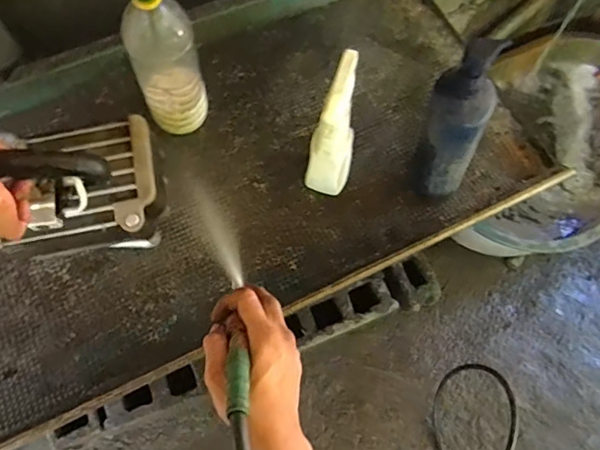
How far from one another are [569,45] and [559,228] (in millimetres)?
596

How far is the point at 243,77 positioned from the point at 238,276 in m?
0.409

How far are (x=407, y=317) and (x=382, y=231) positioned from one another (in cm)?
77.6

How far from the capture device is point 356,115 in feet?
2.708

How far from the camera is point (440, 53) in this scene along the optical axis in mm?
857

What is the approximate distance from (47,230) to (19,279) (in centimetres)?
18.6

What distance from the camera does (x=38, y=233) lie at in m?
0.577

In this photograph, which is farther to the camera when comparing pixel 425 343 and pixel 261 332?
pixel 425 343

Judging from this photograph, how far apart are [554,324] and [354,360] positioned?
583mm

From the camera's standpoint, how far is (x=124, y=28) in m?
0.600

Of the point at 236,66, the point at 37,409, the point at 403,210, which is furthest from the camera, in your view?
the point at 236,66

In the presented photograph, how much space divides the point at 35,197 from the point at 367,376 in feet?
3.487

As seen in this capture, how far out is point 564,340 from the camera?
1.415 meters

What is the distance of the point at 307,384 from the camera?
4.477 feet

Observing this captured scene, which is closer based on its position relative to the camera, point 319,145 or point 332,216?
point 319,145

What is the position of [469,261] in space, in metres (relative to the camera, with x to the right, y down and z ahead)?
(0.522, 0.112, 1.550)

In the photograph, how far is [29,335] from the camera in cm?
68.6

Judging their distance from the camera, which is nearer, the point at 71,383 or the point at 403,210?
the point at 71,383

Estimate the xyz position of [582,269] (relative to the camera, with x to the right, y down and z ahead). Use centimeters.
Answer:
(83.3, 13.0, 147.9)

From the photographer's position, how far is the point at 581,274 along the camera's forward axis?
1.478 m

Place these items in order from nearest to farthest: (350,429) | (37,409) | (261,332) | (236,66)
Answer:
(261,332) < (37,409) < (236,66) < (350,429)

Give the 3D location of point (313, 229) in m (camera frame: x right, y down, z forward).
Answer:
(0.020, 0.007, 0.759)

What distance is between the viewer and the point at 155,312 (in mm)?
701
